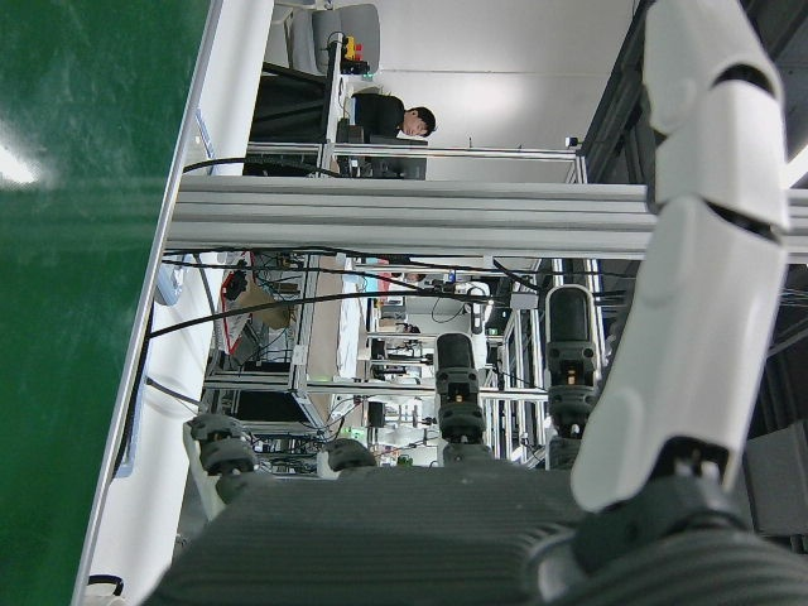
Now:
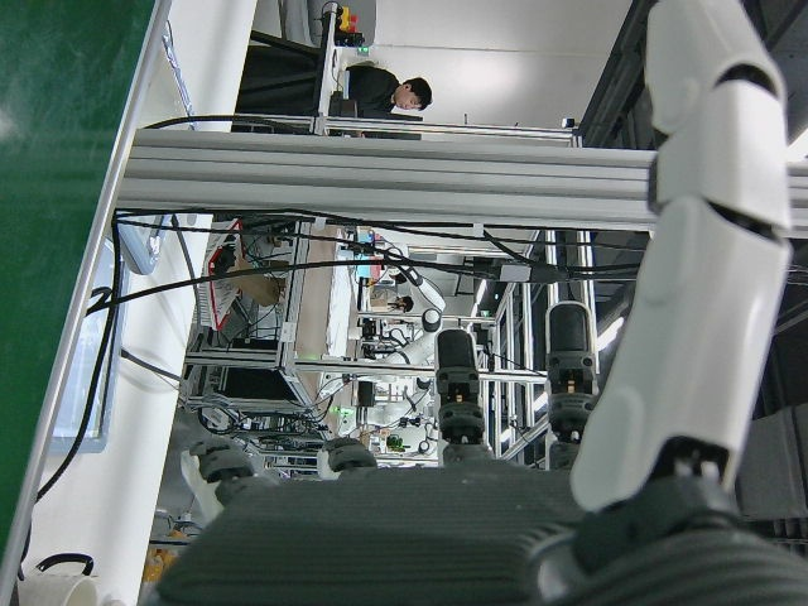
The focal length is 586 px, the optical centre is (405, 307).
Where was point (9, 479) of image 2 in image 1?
[84, 500]
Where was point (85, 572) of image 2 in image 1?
[116, 593]
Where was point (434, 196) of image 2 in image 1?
[447, 231]
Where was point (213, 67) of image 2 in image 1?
[229, 104]
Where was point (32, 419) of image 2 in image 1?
[101, 447]
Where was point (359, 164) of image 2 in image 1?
[376, 204]
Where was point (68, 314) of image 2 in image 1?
[128, 351]
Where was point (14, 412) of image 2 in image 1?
[88, 441]
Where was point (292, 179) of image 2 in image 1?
[314, 219]
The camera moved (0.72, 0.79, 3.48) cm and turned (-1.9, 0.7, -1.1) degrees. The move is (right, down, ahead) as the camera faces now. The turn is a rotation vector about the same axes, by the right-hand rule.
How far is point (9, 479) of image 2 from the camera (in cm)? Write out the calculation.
Same point in image 1: (84, 500)
Lens distortion: small
With the camera's turn undone = (84, 500) rotated by (1.9, -0.7, 1.1) degrees = (74, 474)
Parallax in x = 74 - 9 = 65 px
Pixels from centre = 74 - 405 = -331 px
Depth = (focal length * move right - pixels from centre * move ahead) / parallax = (586 * 0.72 - (-331) * 3.48) / 65 = (421.92 - (-1151.88)) / 65 = 1573.8 / 65 = 24.2 cm
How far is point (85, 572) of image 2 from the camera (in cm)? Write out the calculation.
Same point in image 1: (116, 593)
Lens distortion: small
With the camera's turn undone = (116, 593) rotated by (1.9, -0.7, 1.1) degrees = (106, 565)
Parallax in x = 106 - 85 = 21 px
Pixels from centre = 106 - 405 = -299 px
Depth = (focal length * move right - pixels from centre * move ahead) / parallax = (586 * 0.72 - (-299) * 3.48) / 21 = (421.92 - (-1040.52)) / 21 = 1462.44 / 21 = 69.6 cm
